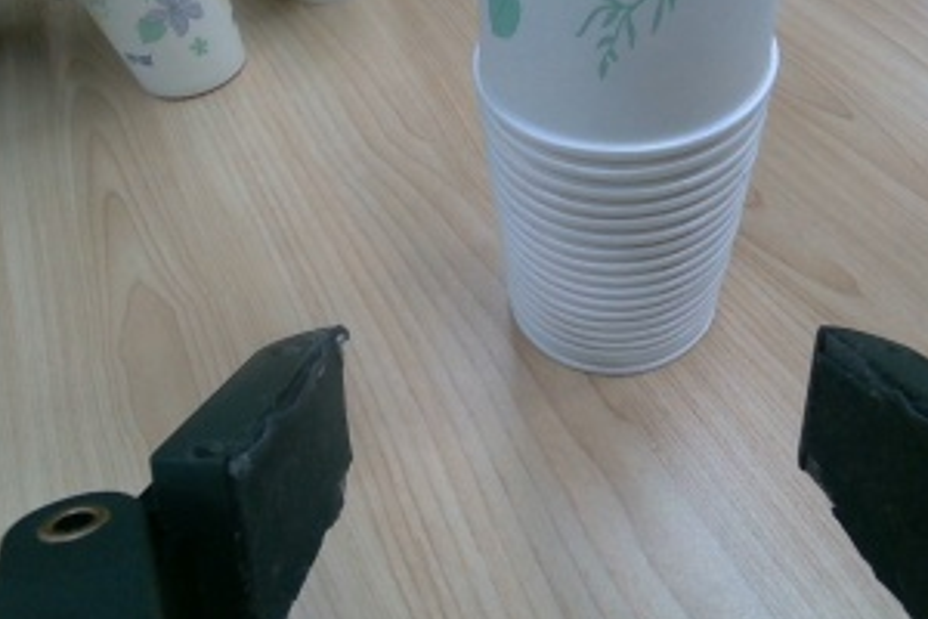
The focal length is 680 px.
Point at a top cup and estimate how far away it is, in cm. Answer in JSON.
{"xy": [626, 47], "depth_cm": 12.6}
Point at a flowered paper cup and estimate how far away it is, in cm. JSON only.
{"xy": [156, 1], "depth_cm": 28.6}
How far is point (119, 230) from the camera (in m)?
0.279
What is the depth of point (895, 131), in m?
0.272
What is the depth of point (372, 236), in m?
0.265
